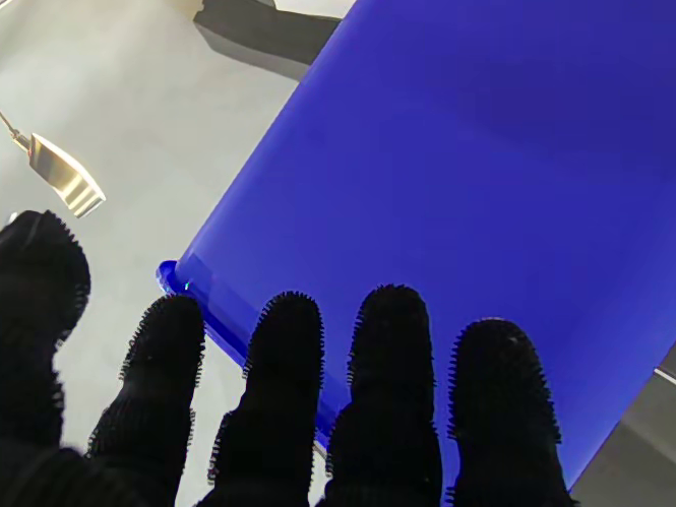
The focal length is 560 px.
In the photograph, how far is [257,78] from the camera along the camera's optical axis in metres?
0.72

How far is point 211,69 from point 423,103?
1.820 ft

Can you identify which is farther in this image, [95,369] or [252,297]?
[95,369]

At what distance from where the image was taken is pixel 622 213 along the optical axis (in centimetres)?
23.9

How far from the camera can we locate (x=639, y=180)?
0.781 feet

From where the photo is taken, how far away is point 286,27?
2.332 feet

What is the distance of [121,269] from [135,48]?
33.3 cm

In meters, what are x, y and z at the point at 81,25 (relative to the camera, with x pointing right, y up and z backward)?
(-0.395, 0.355, -0.793)

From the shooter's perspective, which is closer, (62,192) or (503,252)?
(503,252)

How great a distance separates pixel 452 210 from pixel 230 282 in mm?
117

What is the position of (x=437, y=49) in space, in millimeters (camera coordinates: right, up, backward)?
(44, 95, -273)

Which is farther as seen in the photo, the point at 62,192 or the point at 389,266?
the point at 62,192

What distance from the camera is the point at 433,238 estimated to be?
0.857 ft

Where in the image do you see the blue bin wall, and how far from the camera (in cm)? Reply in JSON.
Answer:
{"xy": [524, 123], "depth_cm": 25.4}

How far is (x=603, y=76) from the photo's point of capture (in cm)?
24.7

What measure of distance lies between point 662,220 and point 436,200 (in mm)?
81

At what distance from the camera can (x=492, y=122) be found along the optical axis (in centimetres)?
25.9

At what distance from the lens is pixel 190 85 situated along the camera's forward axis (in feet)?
2.48
